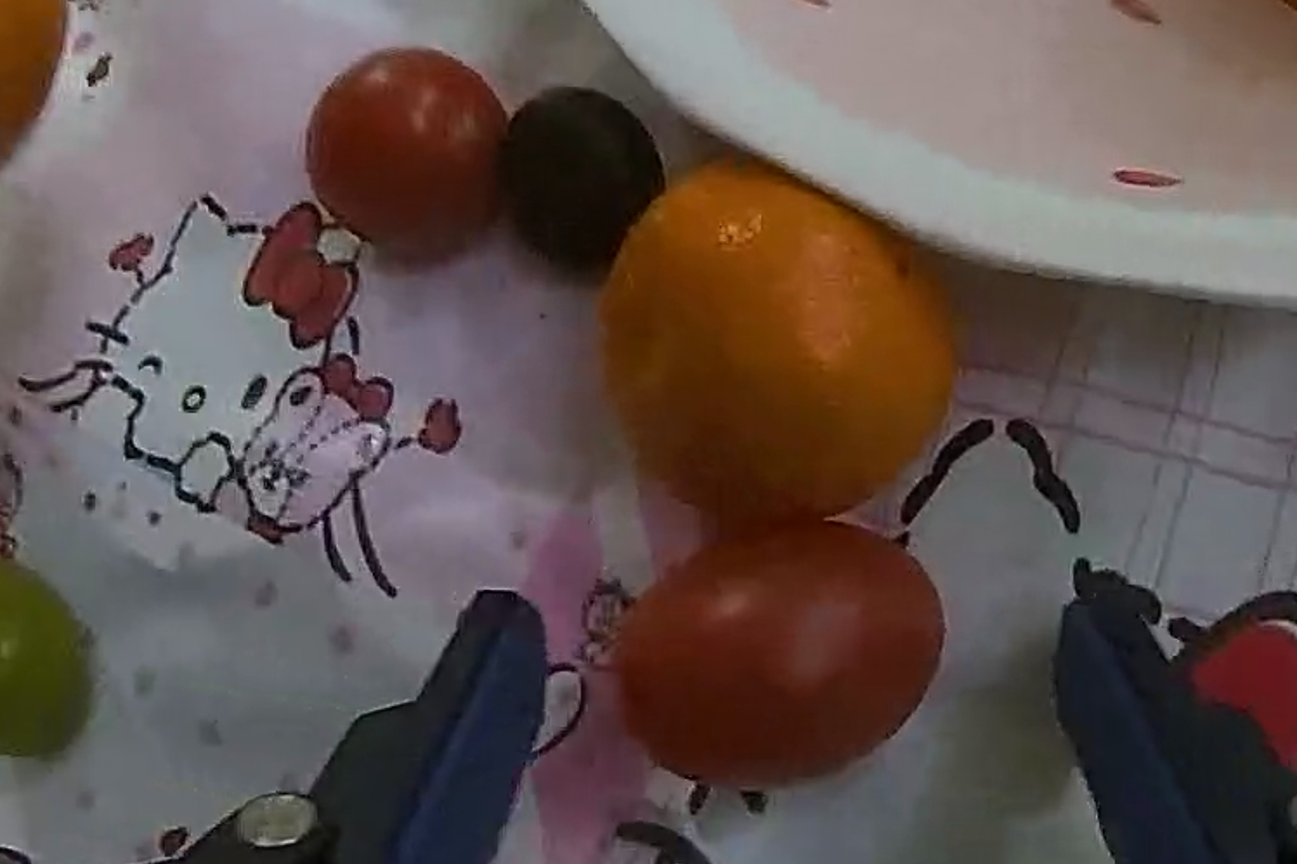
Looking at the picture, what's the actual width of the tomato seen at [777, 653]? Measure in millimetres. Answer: roughly 37 millimeters
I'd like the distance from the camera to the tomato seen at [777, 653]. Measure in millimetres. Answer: Its depth is about 110 millimeters.
